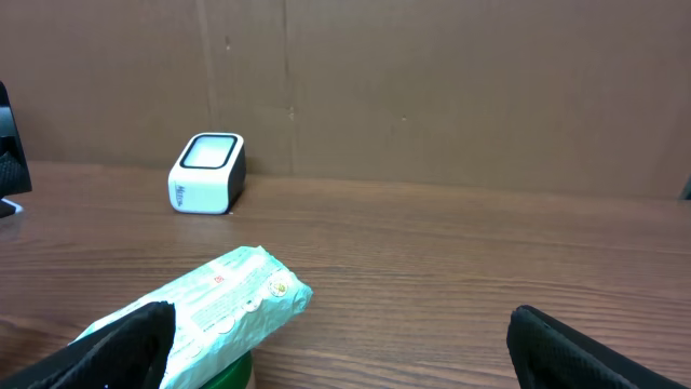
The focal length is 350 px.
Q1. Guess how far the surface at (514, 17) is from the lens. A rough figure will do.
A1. 19 inches

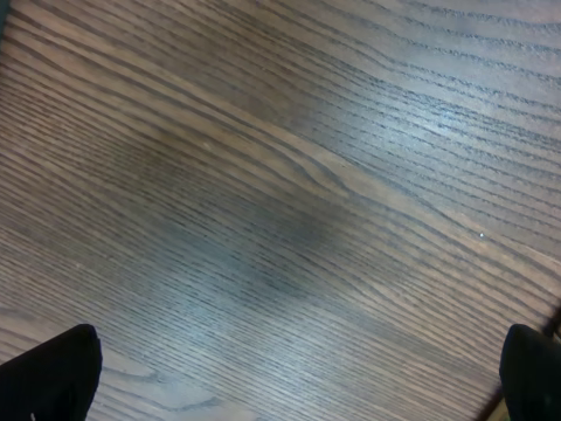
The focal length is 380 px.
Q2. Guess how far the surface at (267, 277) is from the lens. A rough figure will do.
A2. 8 inches

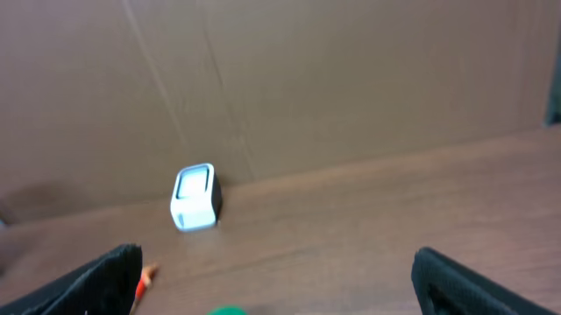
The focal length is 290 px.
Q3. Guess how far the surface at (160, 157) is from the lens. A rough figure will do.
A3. 28 inches

